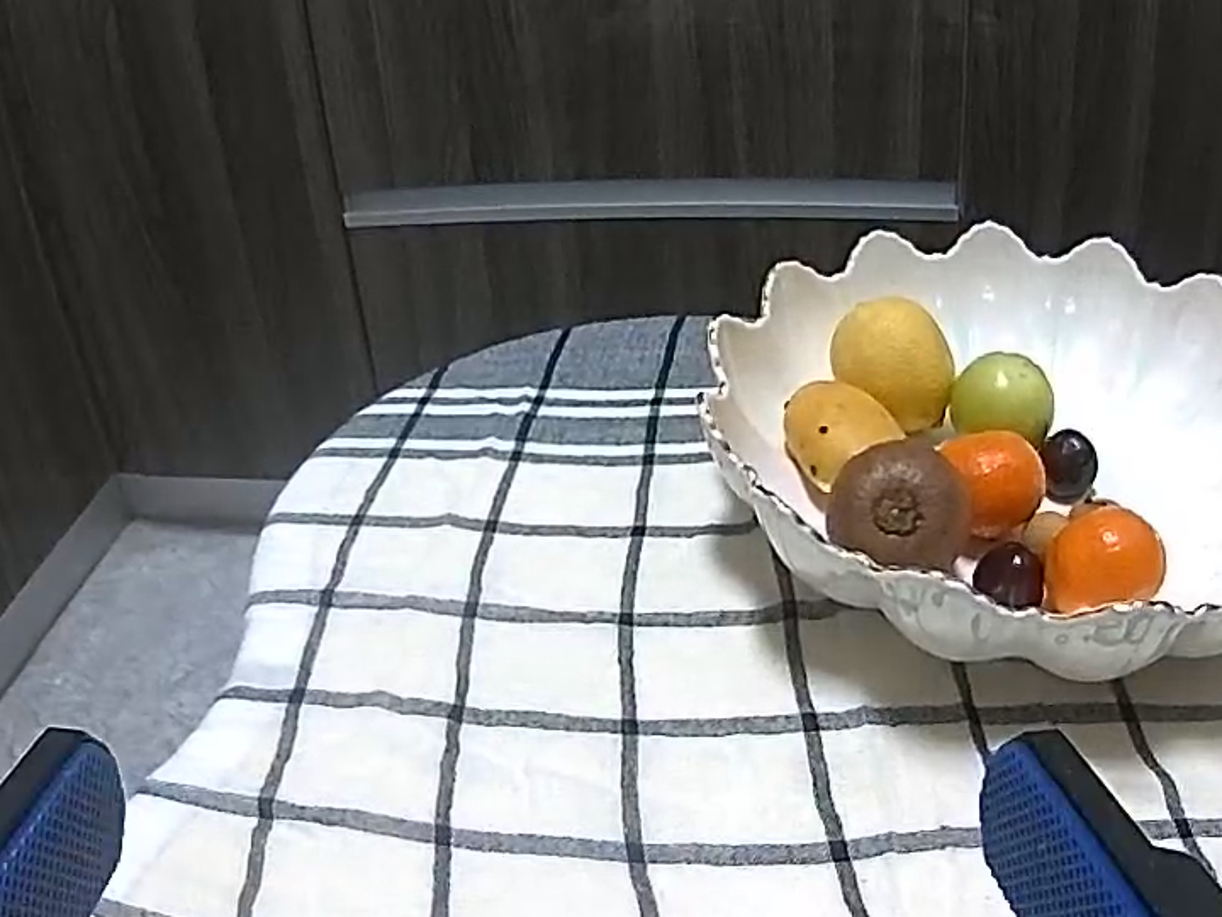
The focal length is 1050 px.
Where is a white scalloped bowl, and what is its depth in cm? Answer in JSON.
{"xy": [1209, 425], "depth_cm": 41.5}
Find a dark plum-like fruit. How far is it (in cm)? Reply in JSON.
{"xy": [1068, 455], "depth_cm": 40.1}
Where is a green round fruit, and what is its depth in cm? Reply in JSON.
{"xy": [1002, 386], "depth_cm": 41.3}
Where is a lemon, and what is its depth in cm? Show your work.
Position in the image: (888, 348)
Opposite edges: (844, 315), (950, 397)
Apparent span = sqrt((950 - 844)**2 + (397 - 315)**2) = 134 px
Actual span ~ 5.9 cm
Depth = focal length * actual span / apparent span = 1050 * 5.9 / 134 = 46.2 cm
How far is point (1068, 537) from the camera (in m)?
0.34
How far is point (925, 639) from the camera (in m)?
0.32
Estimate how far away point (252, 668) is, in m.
0.39
